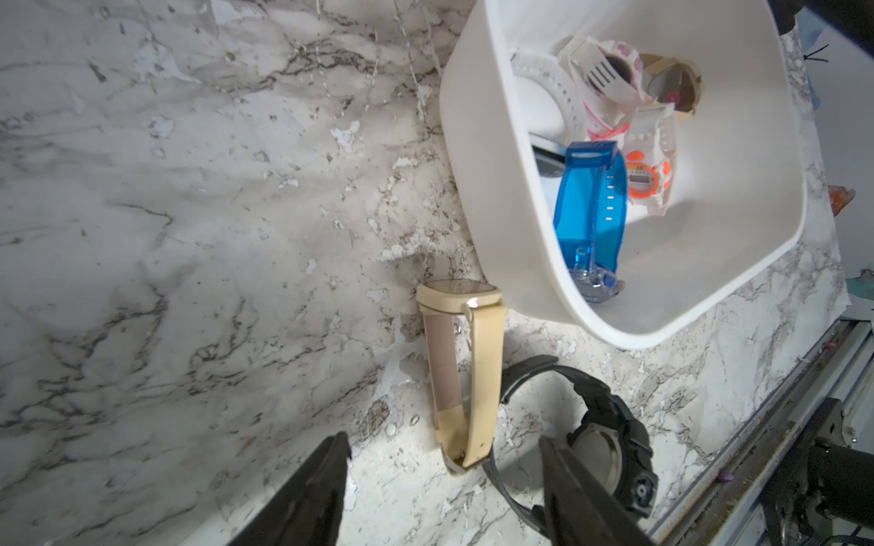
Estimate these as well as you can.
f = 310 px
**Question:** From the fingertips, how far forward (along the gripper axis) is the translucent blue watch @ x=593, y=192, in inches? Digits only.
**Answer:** 3.5

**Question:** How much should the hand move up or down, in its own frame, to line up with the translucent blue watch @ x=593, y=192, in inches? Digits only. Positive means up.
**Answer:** 2.2

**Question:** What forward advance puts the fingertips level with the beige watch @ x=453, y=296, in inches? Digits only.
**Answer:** 1.5

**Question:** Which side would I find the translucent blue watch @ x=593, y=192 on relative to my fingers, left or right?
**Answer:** right

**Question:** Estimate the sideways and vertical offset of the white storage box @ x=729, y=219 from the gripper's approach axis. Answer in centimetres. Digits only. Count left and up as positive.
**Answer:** (-21.6, 2.2)

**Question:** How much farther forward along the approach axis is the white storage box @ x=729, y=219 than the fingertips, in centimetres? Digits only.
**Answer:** 16.1

